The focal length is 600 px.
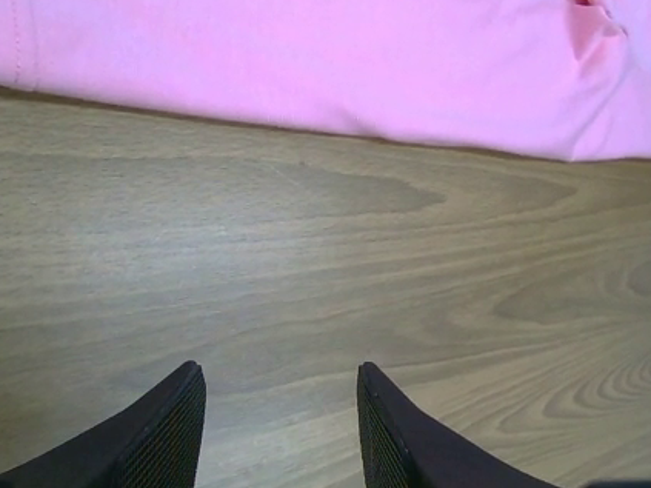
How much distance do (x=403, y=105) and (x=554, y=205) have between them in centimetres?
14.4

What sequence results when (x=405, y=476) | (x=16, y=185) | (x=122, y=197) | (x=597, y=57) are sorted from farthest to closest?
(x=597, y=57) > (x=122, y=197) > (x=16, y=185) > (x=405, y=476)

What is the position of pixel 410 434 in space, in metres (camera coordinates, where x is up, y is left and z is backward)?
(-0.031, -0.014, -0.096)

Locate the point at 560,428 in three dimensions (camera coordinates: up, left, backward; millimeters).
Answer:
(-116, -148, -374)

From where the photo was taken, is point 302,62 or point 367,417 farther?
point 302,62

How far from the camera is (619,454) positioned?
0.416 m

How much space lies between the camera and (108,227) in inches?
8.30

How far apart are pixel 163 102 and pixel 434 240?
6.16 inches

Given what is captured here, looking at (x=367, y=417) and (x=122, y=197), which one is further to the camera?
(x=122, y=197)

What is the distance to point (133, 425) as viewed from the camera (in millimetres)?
100

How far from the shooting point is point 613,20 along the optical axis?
1.446ft

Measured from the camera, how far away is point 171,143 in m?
0.230

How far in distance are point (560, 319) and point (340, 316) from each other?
183 mm

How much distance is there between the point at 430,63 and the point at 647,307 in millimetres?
274

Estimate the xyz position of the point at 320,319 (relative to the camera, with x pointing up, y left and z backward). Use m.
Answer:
(-0.034, 0.002, -0.264)

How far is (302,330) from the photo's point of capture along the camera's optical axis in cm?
25.8

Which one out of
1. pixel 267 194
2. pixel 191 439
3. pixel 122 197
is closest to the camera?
pixel 191 439

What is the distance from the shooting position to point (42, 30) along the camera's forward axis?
19.9 cm

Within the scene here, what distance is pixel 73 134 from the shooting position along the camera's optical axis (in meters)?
0.207

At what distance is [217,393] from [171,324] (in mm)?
33

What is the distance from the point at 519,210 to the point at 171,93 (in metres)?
0.225

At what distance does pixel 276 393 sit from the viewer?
0.805 feet

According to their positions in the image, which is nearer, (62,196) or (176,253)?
(62,196)
